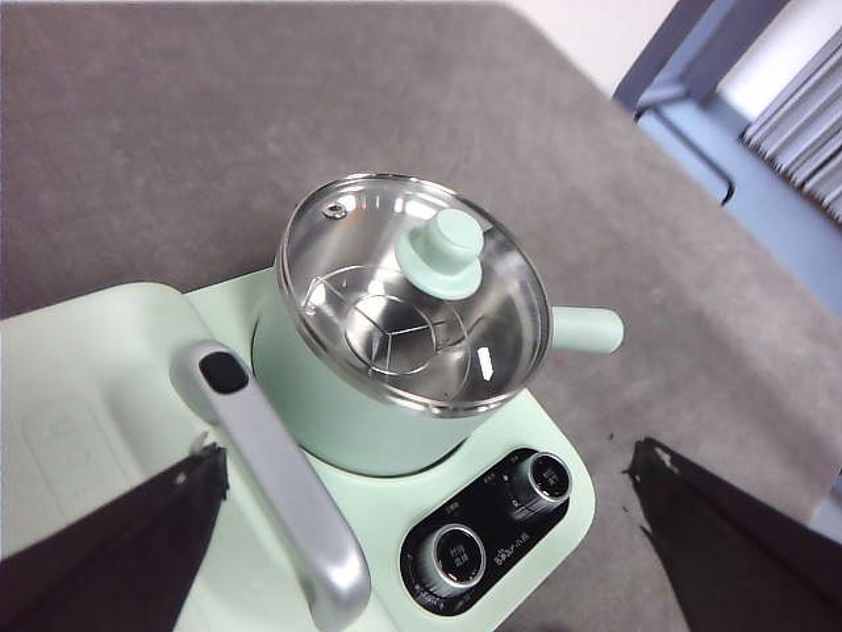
side shift to align with the lid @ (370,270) - Left by 0.035 m.
fingertips → the knob @ (451,556) - 0.215 m.
remaining stroke from the fingertips to the lid - 0.217 m.
